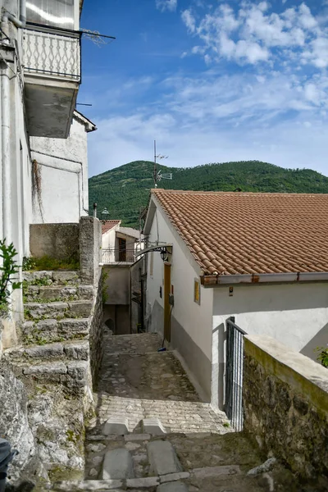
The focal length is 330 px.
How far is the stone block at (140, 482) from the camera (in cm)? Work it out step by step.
Opposite edges: (125, 484), (158, 481)
True span ≈ 27.8 cm
Span in the image = sqrt((158 - 125)^2 + (484 - 481)^2) = 33 px
Distance from the camera = focal length * true span / span in the image = 330 * 27.8 / 33 = 278.0 cm
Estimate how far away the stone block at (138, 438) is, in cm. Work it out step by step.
Opposite edges: (124, 438), (150, 437)
True span ≈ 32.0 cm
Span in the image = sqrt((150 - 124)^2 + (438 - 437)^2) = 26 px
Distance from the camera = focal length * true span / span in the image = 330 * 32.0 / 26 = 406.2 cm
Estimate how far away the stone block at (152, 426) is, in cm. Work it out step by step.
Opposite edges: (142, 427), (164, 427)
True span ≈ 29.7 cm
Span in the image = 164 - 142 = 22 px
Distance from the camera = focal length * true span / span in the image = 330 * 29.7 / 22 = 445.5 cm
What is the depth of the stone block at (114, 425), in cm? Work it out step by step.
Opposite edges: (102, 428), (128, 428)
True span ≈ 33.3 cm
Span in the image = 128 - 102 = 26 px
Distance from the camera = focal length * true span / span in the image = 330 * 33.3 / 26 = 422.7 cm
